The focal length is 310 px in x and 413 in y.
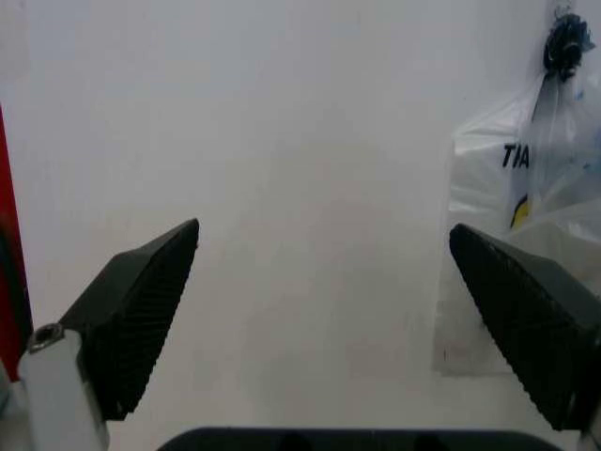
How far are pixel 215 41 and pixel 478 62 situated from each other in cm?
37.6

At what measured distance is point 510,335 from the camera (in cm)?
9.2

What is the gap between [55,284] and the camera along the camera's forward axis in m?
0.470

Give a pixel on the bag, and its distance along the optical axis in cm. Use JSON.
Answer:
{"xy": [526, 188], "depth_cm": 45.3}

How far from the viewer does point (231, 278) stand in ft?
1.556

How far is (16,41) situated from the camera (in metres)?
0.419

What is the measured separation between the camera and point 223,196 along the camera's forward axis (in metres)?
0.456

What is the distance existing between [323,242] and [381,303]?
12.0cm

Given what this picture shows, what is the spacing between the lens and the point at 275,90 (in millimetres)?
437

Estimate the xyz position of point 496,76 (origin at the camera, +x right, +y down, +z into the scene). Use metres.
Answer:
(0.288, -0.167, 0.441)

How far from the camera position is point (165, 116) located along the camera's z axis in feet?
1.437

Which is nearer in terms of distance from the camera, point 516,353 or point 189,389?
point 516,353

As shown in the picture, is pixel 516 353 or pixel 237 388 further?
pixel 237 388

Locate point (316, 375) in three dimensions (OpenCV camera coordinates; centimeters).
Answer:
(3.0, 17.9, 50.0)

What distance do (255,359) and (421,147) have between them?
1.165 feet

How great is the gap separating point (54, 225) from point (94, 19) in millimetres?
233

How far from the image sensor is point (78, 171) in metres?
0.446
